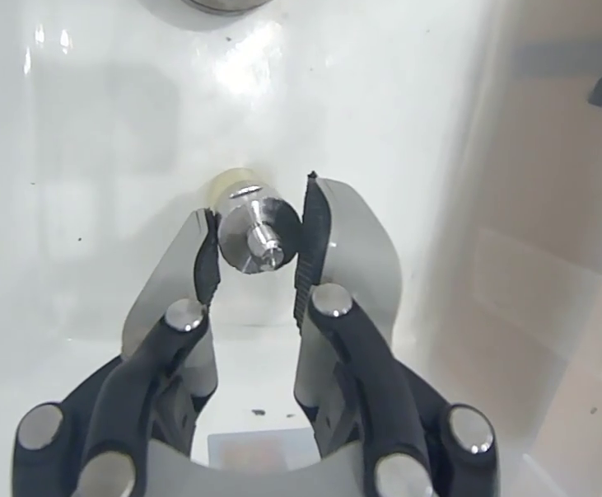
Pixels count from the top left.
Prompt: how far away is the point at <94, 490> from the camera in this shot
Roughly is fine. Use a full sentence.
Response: Seen from the camera, the point at <94, 490> lies at a depth of 2 in.

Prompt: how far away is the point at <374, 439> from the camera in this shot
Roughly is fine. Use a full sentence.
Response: Seen from the camera, the point at <374, 439> lies at a depth of 3 in.

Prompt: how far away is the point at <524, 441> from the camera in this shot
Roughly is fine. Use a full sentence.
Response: Seen from the camera, the point at <524, 441> lies at a depth of 6 in.

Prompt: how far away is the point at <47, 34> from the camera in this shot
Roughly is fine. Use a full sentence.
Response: Seen from the camera, the point at <47, 34> lies at a depth of 5 in.

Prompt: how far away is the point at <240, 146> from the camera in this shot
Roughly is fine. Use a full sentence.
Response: Seen from the camera, the point at <240, 146> lies at a depth of 6 in.

